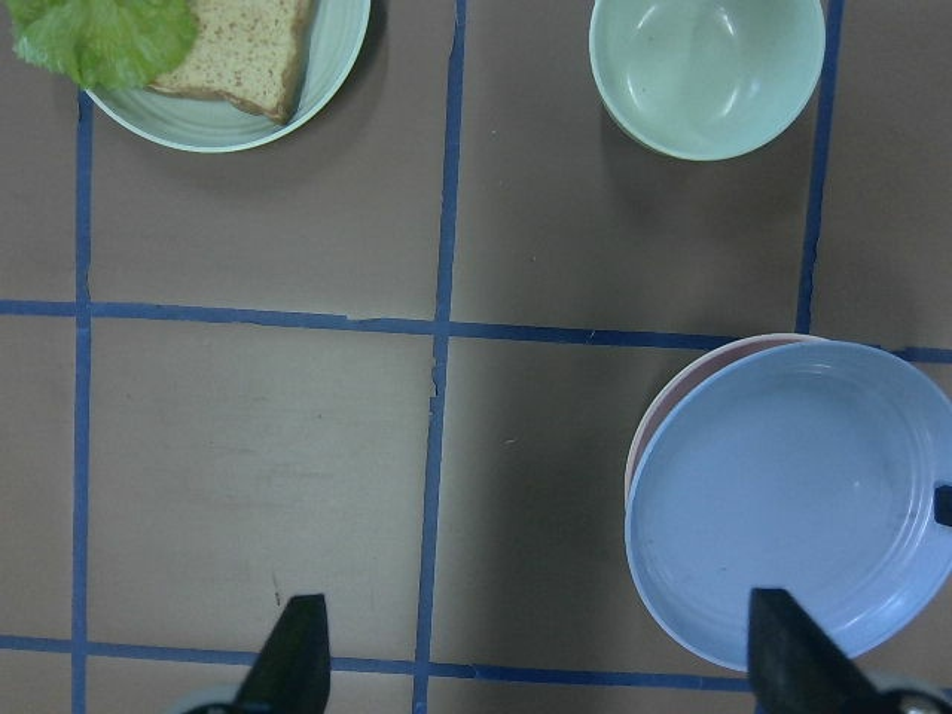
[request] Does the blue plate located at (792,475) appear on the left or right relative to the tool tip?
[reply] Relative to the gripper, the blue plate located at (792,475) is on the right.
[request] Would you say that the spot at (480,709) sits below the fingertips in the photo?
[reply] Yes.
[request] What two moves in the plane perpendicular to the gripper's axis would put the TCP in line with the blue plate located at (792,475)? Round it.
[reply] The sideways and vertical offset from the gripper's axis to the blue plate located at (792,475) is 8 inches right and 2 inches down.
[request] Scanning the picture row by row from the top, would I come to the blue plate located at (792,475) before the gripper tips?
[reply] Yes.
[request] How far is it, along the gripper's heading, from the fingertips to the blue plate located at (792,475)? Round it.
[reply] Along the gripper's pointing direction, the blue plate located at (792,475) lies ahead of the fingertips by 12 inches.
